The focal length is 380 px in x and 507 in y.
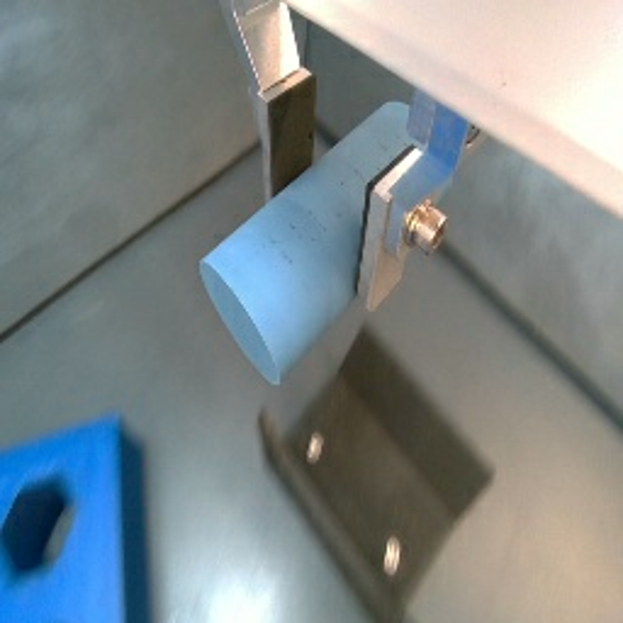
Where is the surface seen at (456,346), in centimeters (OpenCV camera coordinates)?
(13.2, 2.1, 33.1)

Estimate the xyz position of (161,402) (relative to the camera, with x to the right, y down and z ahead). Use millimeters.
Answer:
(-115, 54, 306)

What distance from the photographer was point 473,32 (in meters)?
0.06

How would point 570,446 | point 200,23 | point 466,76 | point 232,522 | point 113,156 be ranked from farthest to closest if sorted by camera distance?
point 200,23, point 113,156, point 570,446, point 232,522, point 466,76

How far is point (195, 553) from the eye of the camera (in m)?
0.26

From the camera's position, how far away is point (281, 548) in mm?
266

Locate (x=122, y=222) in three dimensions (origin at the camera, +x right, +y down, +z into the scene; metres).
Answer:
(-0.170, -0.064, 0.356)

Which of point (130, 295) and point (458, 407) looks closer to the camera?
point (458, 407)

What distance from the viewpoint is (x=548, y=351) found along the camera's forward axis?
12.97 inches

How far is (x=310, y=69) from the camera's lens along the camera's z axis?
42.9 centimetres

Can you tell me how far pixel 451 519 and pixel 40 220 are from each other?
0.38 meters

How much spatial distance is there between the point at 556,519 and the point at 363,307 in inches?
7.42

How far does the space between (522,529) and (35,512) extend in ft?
1.09

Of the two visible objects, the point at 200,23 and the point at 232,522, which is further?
the point at 200,23

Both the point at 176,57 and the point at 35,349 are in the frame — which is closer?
the point at 35,349

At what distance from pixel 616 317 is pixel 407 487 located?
198 mm

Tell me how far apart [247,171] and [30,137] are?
19.1 cm

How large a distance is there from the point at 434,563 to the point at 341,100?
341mm

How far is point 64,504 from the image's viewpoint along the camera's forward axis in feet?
0.86

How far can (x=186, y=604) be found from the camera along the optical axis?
252 mm

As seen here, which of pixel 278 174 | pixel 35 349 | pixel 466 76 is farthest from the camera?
pixel 35 349

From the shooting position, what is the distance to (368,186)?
11.9cm

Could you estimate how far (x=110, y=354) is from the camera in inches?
12.67
